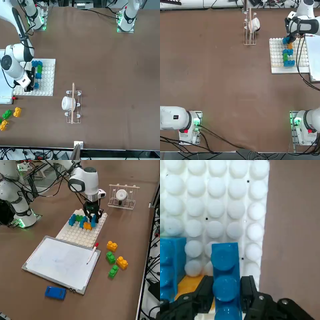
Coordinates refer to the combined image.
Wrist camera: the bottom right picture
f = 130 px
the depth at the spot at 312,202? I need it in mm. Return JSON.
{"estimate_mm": 235}
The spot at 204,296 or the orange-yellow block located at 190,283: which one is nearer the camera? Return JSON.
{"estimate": "spot at 204,296"}
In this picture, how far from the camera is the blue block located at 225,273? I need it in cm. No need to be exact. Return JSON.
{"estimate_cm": 13}
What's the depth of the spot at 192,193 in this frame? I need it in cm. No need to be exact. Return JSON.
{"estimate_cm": 19}
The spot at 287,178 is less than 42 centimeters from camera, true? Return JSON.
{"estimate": true}
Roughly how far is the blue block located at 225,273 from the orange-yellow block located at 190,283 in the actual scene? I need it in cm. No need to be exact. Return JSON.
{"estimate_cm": 9}
